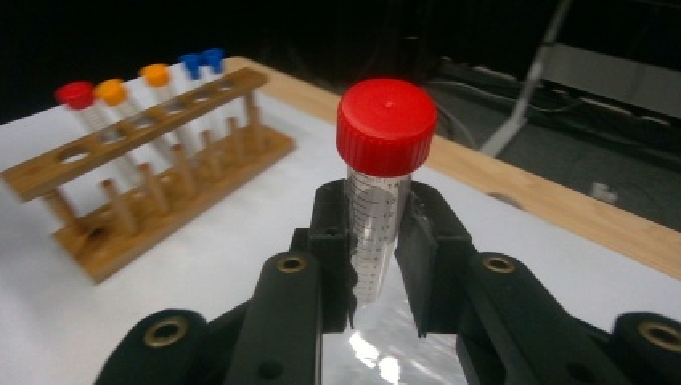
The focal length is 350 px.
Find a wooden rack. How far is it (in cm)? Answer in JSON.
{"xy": [105, 236], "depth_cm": 29.9}
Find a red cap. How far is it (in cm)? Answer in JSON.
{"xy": [74, 95], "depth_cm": 24.4}
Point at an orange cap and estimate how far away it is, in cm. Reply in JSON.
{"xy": [110, 92], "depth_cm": 26.6}
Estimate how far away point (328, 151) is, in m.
0.422
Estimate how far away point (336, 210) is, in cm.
8.4
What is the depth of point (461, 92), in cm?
188.1
